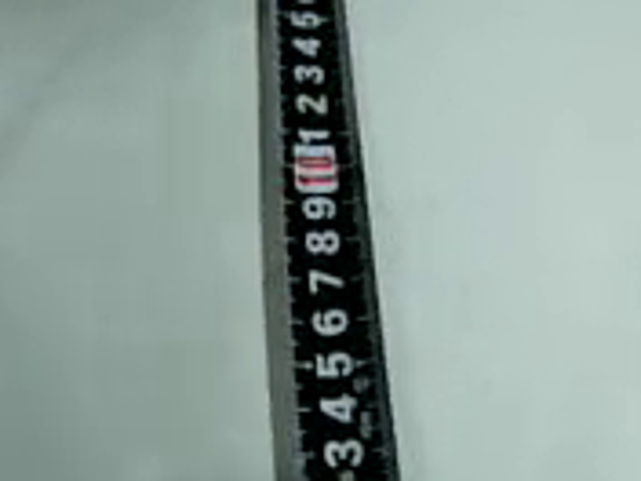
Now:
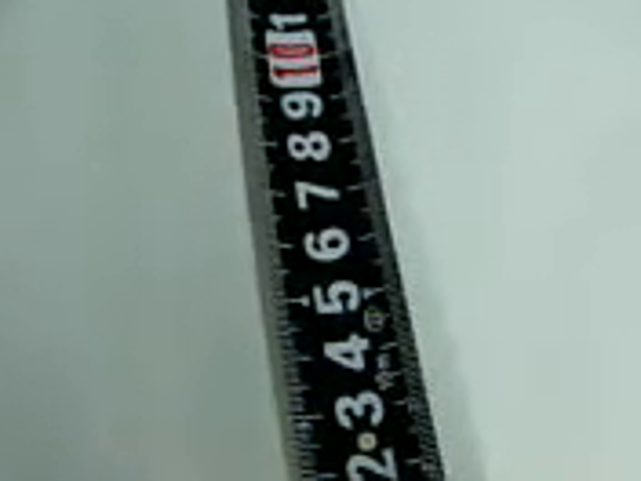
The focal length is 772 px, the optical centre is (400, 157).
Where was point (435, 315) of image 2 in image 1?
[410, 384]
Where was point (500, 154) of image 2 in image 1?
[476, 255]
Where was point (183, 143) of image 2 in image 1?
[214, 217]
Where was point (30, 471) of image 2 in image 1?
[56, 477]
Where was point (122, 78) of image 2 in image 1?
[164, 154]
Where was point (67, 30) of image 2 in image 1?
[118, 105]
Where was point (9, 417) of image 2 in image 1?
[40, 429]
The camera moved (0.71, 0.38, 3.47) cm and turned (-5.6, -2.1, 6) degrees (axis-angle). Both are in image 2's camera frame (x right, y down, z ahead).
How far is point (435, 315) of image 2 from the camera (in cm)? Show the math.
Same point in image 1: (410, 384)
Lens distortion: too large to triangulate
Depth ≈ 14.4 cm
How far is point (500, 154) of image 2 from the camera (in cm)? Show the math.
Same point in image 1: (476, 255)
Lens distortion: small
Corrected for the turn = (476, 255) rotated by (5.6, 2.1, -6) degrees = (510, 170)
Shift in y = 170 - 154 = 16 px
Pixels from centre = 170 - 157 = 13 px
Depth = (focal length · move down - pixels from centre · move ahead) / shift = (772 · 0.38 - 13 · 3.47) / 16 = (293.36 - 45.11) / 16 = 248.25 / 16 = 15.5 cm
